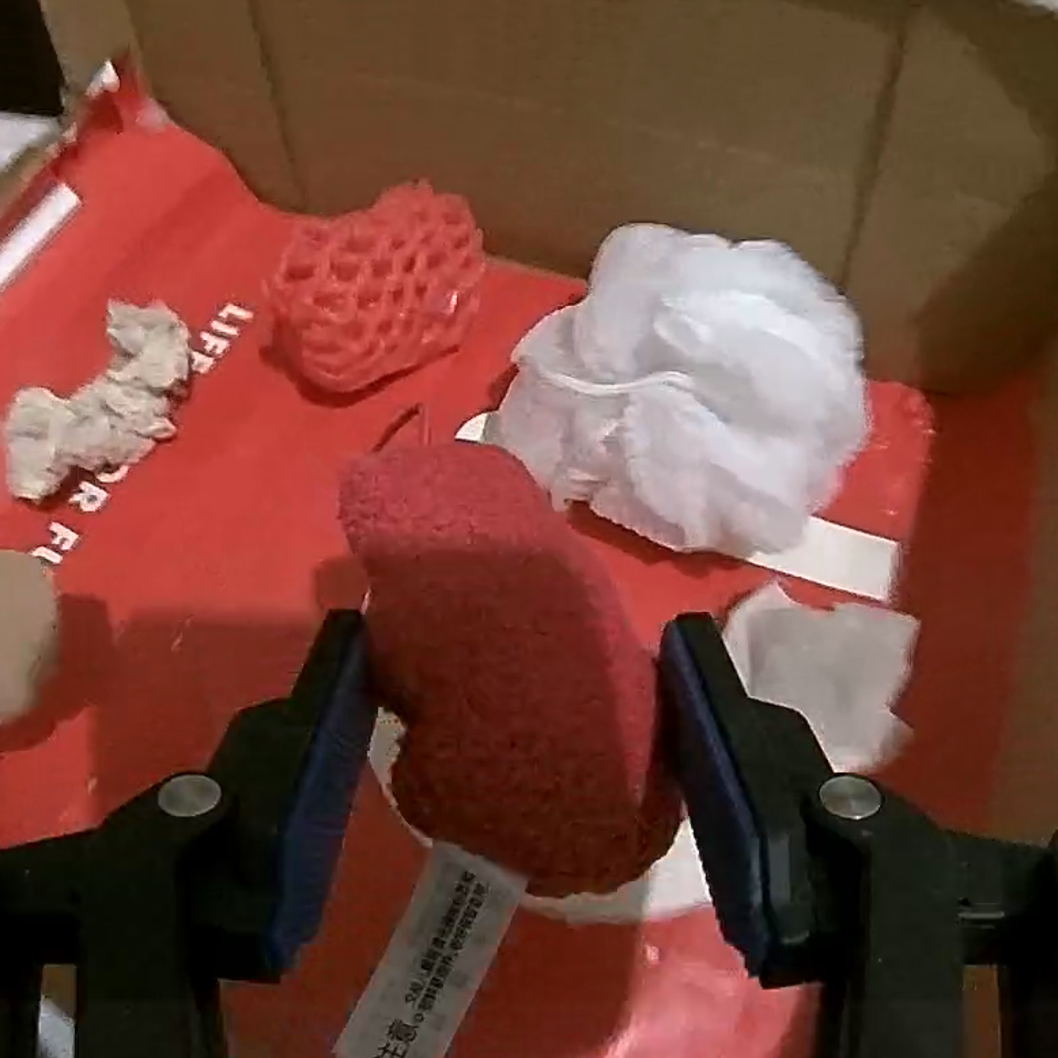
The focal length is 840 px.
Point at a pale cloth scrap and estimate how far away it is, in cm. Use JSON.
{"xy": [819, 669], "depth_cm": 19.2}
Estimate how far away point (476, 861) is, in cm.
10.0
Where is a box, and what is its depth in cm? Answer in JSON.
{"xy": [590, 31], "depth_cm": 22.0}
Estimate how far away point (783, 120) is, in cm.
21.5
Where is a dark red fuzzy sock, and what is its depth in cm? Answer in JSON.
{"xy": [507, 669], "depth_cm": 10.3}
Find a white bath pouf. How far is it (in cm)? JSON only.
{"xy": [699, 414], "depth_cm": 19.6}
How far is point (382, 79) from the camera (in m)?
0.263
